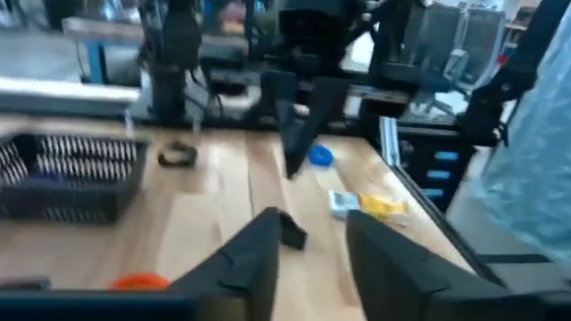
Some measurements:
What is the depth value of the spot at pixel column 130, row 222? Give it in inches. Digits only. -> 13.3
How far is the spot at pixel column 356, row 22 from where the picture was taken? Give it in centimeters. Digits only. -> 24.0
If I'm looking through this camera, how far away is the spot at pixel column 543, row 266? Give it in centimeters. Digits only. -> 166.9
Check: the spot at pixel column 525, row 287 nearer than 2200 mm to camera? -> yes
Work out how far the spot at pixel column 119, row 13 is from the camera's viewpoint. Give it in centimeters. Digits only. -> 158.7
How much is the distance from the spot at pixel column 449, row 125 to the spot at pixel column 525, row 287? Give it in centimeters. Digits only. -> 132.5
